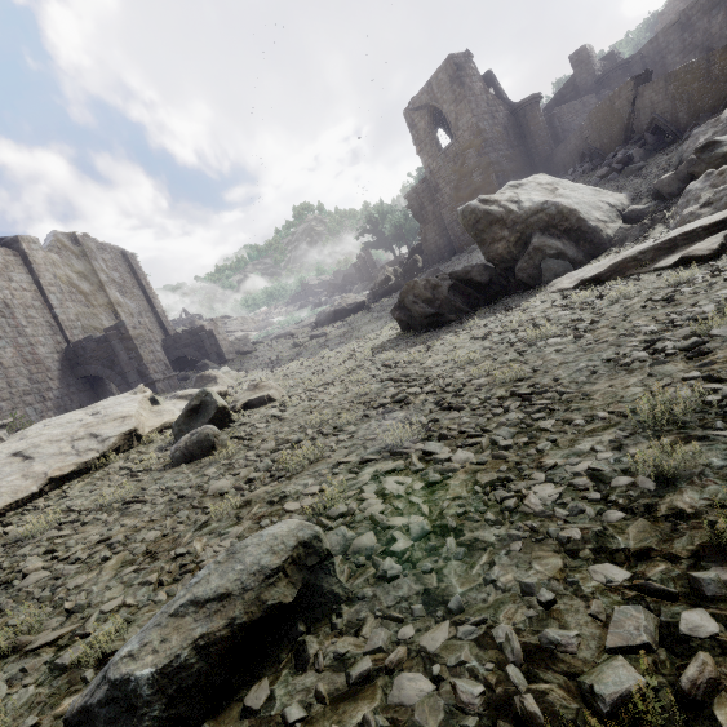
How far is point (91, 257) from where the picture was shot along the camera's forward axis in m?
24.7

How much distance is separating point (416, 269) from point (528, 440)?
37394 millimetres

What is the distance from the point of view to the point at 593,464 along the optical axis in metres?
2.49

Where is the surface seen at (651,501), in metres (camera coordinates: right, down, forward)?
(1.43, 0.68, 1.97)

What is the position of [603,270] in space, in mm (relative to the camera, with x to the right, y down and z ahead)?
(5319, -2046, 8942)

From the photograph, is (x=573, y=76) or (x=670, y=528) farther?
(x=573, y=76)

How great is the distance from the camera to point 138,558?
3.45m

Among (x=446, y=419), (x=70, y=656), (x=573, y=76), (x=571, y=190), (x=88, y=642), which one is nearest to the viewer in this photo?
(x=70, y=656)

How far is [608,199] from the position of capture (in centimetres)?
1416

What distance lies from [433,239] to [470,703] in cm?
3755

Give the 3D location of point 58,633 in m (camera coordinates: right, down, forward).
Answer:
(-1.90, 1.70, 2.63)

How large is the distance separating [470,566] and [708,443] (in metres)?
1.54

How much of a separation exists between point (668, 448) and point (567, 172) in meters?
29.6

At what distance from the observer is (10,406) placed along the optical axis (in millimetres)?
16036

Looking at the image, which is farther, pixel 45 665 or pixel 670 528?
pixel 45 665

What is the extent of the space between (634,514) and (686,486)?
33 centimetres

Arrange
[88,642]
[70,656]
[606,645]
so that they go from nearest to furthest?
[606,645], [70,656], [88,642]

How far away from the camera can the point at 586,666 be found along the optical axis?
1321 millimetres

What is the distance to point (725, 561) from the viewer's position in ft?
4.92

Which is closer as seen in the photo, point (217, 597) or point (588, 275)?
point (217, 597)

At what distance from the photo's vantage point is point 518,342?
6967 mm

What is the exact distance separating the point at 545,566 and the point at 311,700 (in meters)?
1.13

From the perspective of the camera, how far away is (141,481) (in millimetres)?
5959
